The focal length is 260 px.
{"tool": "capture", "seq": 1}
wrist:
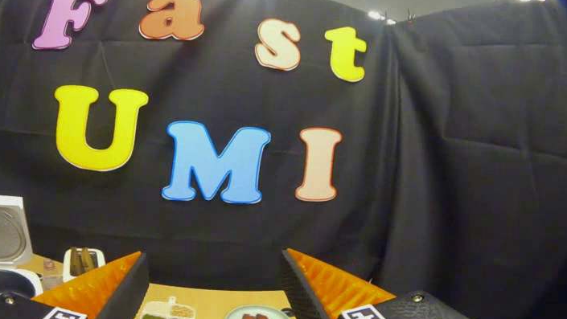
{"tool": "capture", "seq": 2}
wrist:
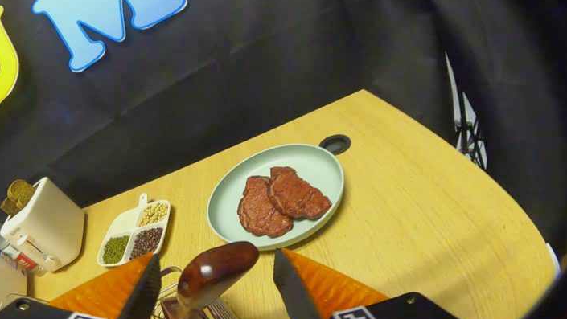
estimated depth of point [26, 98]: 16.4 inches
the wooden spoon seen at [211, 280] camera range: 4.5 inches
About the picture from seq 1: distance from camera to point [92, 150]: 26.3 inches
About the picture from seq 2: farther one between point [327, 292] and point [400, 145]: point [400, 145]
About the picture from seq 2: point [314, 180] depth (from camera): 14.6 inches
